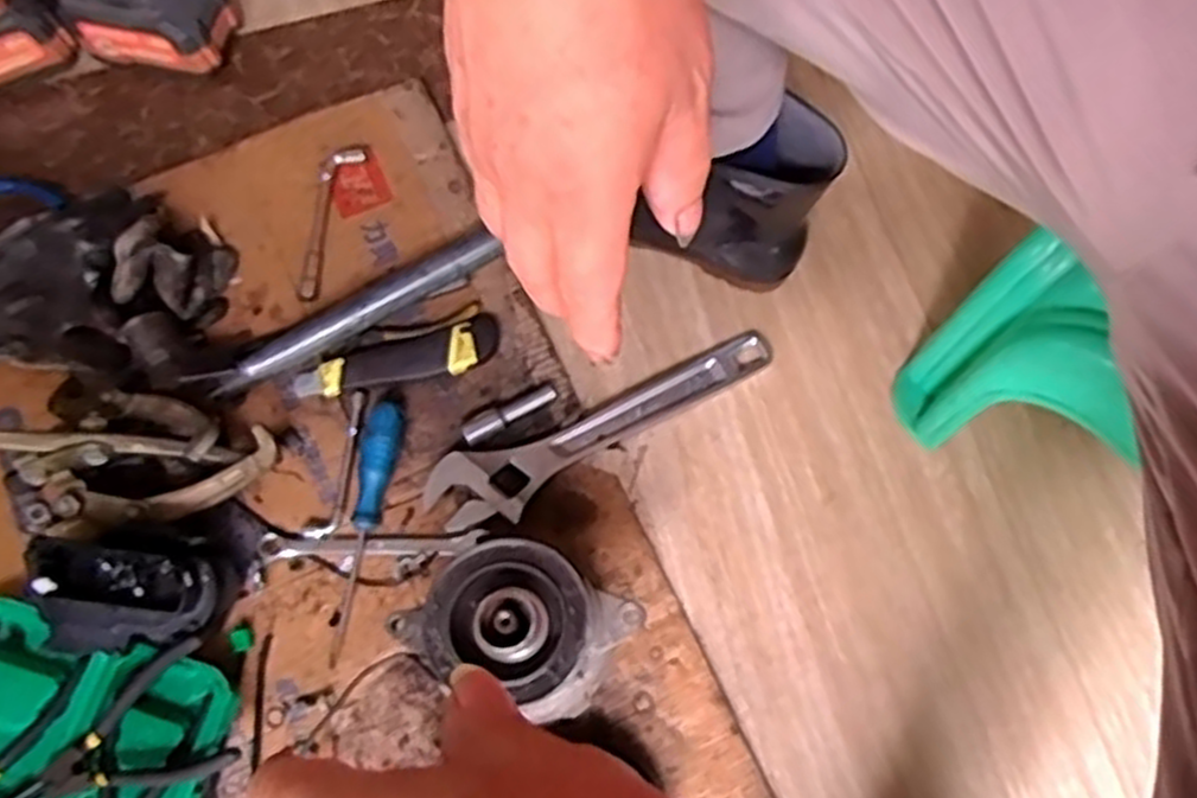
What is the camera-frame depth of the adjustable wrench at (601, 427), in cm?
70.1
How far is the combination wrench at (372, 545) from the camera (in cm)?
67.3
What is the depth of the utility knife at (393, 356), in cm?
71.5
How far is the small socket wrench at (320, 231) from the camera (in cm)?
75.4
